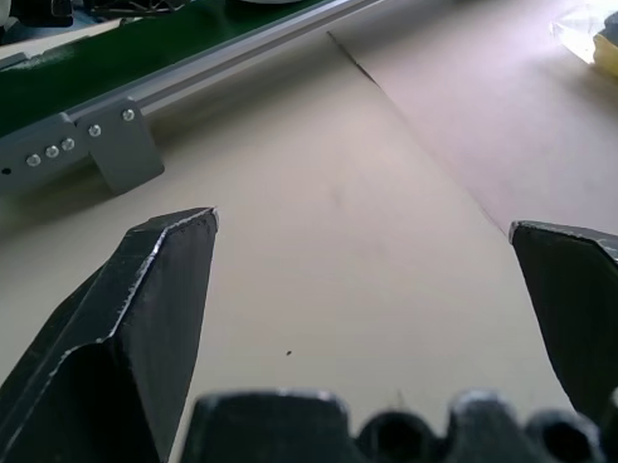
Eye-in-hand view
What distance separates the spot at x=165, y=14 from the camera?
Around 35.6 cm.
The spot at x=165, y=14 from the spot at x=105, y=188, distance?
Around 13.4 cm, point to point.
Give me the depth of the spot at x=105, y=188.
Depth: 33.3 cm.
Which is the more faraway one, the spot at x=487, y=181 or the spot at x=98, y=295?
The spot at x=487, y=181, it's more distant.
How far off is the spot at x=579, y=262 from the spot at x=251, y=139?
Around 30.3 cm, point to point.
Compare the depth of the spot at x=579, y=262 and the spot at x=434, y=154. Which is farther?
The spot at x=434, y=154, I'd say.
